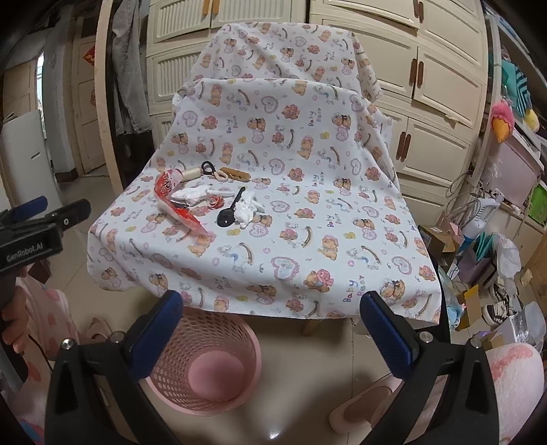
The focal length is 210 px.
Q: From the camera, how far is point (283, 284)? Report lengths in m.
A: Roughly 0.236 metres.
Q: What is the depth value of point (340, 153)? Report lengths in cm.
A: Roughly 37.6 centimetres.
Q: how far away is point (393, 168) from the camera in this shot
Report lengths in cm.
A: Roughly 37.2 centimetres.
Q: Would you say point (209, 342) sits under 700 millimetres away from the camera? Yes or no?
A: Yes.
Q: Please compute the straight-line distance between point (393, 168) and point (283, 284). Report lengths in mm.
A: Roughly 337 millimetres.
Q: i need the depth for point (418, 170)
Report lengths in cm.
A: Roughly 64.3 centimetres.
